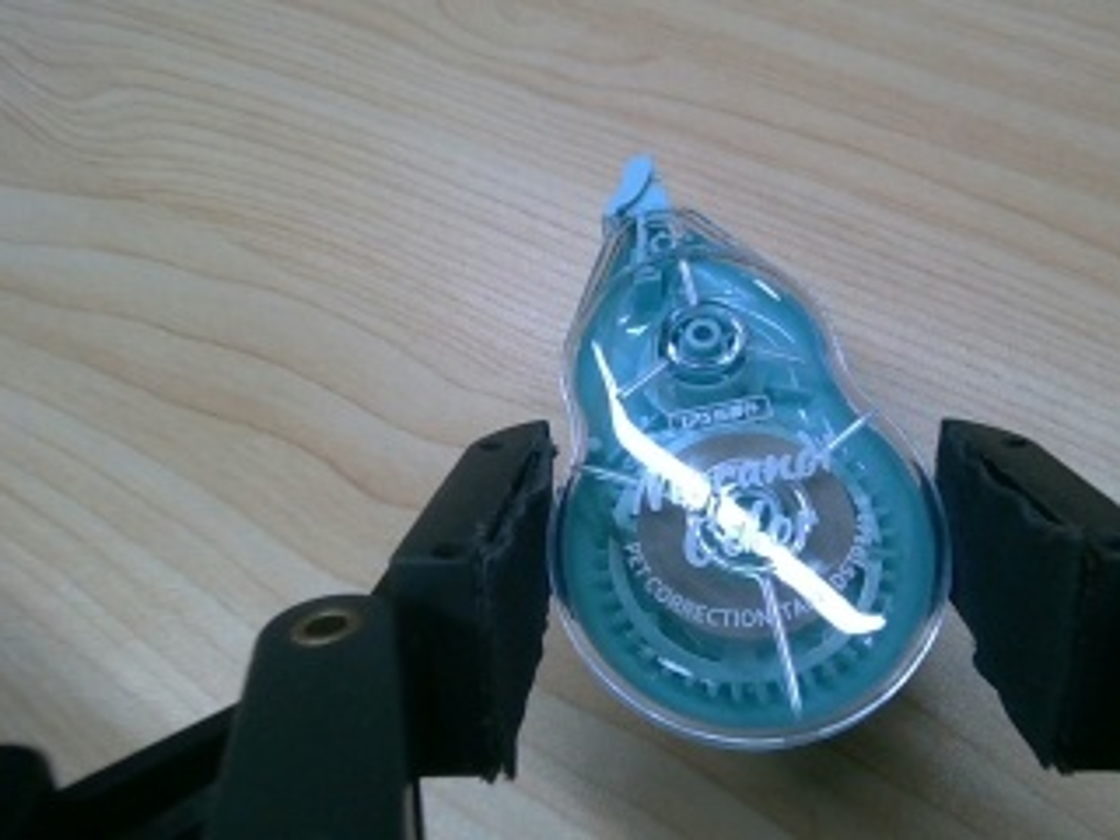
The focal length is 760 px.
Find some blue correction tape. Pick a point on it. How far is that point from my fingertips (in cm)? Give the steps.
Where the fingertips would meet: at (738, 464), depth ≈ 11.2 cm
Blue correction tape: at (747, 558), depth ≈ 7.9 cm
Forward = object depth − fingertip depth = 7.9 − 11.2 = -3.3 cm
Right of the fingertips ≈ -0.2 cm
Down from the fingertips ≈ 0.8 cm
Distance = √(forward² + right² + down²) = √((-3.3)² + (-0.2)² + 0.8²) = 3.4 cm
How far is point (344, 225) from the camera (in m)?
0.178
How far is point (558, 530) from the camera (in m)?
0.088
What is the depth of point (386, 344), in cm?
16.2
